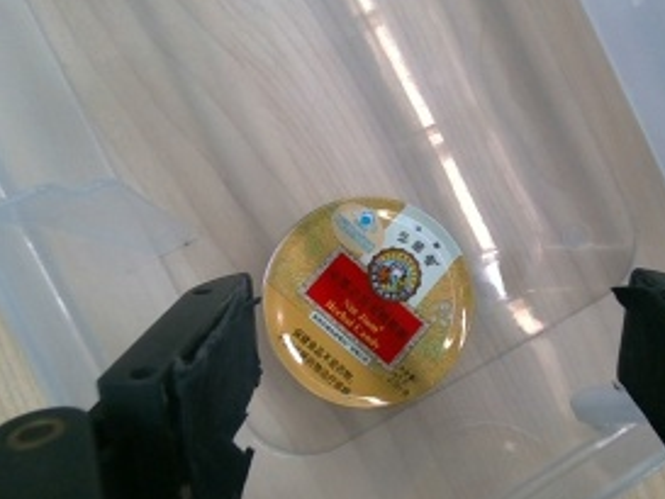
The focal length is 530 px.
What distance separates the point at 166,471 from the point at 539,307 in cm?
17.0

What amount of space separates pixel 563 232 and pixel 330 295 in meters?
0.10

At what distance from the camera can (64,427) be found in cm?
6.5

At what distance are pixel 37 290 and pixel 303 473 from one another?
0.11m

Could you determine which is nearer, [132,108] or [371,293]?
[371,293]

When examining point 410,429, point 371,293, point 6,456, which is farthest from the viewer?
point 410,429

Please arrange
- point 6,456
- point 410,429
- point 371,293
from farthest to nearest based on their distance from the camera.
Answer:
point 410,429 > point 371,293 > point 6,456

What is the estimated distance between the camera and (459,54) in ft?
0.68

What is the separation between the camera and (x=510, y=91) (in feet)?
0.68

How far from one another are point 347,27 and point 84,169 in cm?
10.9

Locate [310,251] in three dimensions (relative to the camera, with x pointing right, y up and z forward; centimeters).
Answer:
(-0.7, -0.1, 17.4)

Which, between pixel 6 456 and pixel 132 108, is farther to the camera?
pixel 132 108

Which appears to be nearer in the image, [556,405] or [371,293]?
[371,293]

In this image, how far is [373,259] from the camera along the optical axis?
0.17 m

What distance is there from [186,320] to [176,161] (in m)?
0.13

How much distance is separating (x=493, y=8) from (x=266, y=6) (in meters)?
0.09

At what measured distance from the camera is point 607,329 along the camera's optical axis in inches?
8.04

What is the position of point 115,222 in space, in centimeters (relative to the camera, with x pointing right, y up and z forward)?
(-7.5, 0.9, 19.6)

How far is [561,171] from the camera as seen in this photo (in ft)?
0.68

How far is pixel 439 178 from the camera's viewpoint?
0.669 feet

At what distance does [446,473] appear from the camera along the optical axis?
19.5 centimetres

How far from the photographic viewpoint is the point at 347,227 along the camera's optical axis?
0.572 feet

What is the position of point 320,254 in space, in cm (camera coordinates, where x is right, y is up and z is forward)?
(-0.3, -0.2, 17.4)
